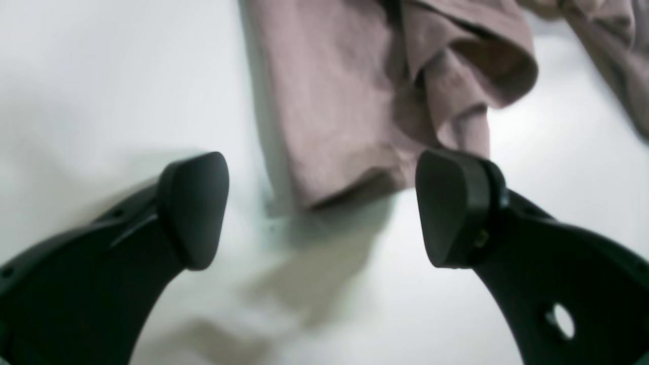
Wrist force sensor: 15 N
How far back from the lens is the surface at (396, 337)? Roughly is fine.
13 cm
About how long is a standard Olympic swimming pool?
An Olympic swimming pool is 50 metres long.
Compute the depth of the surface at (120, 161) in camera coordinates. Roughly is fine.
11 cm
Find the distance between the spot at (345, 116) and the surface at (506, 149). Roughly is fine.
9 cm
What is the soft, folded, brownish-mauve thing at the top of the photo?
It is a piece of fabric, such as a cloth.
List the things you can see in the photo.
Gripper fingers, brownish fabric, pale surface
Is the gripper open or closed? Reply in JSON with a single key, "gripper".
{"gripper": "open"}
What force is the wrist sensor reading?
15 N
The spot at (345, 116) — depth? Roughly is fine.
13 cm
